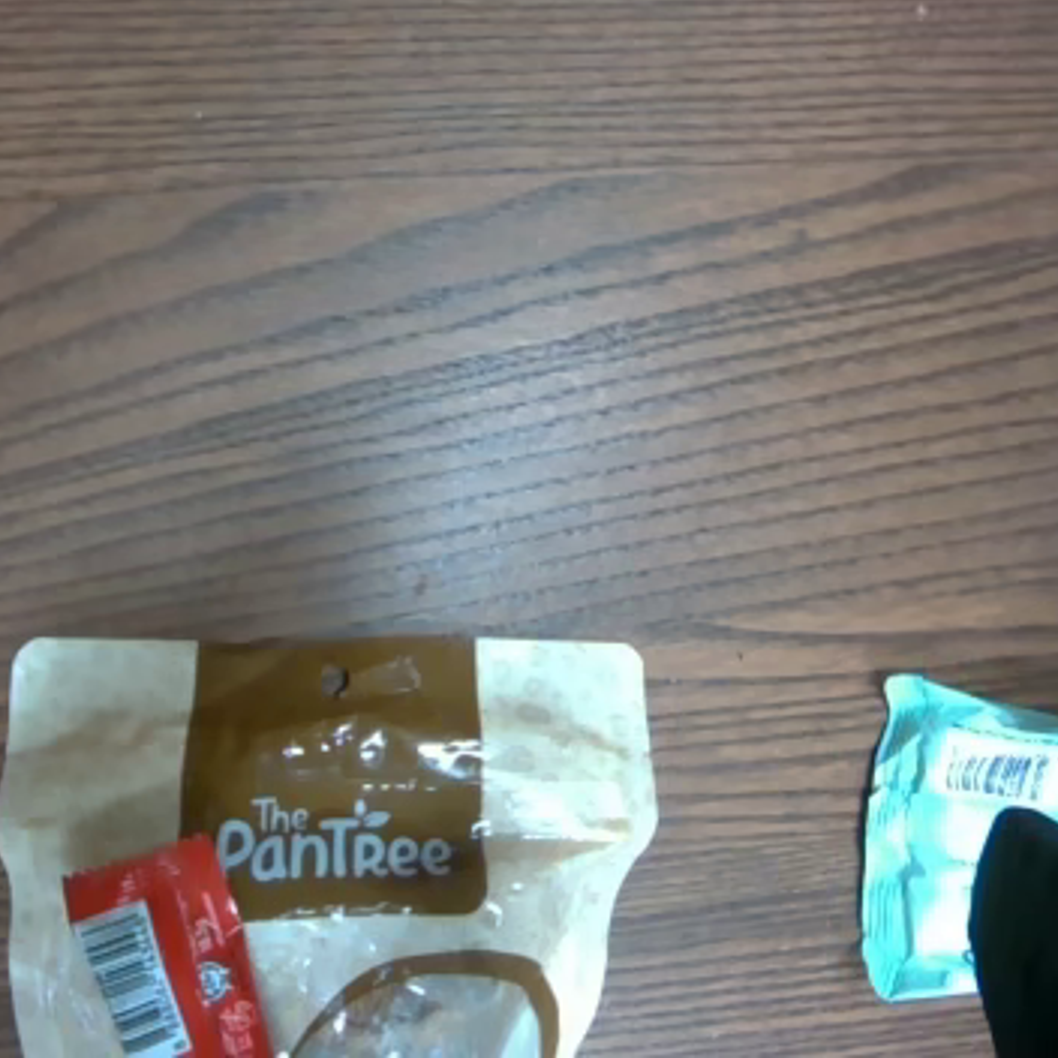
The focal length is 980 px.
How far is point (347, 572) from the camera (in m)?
0.246
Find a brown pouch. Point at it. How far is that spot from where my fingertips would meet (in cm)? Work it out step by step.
Where the fingertips would meet: at (437, 865), depth ≈ 9.5 cm
Brown pouch: at (329, 788), depth ≈ 22.6 cm
Ahead = object depth - fingertip depth = 22.6 - 9.5 = 13.1 cm
Right of the fingertips ≈ -2.6 cm
Down from the fingertips ≈ 2.9 cm
Total distance = sqrt(ahead^2 + right^2 + down^2) = sqrt(13.1^2 + (-2.6)^2 + 2.9^2) = 13.7 cm
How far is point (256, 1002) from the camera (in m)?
0.207
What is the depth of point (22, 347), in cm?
24.1
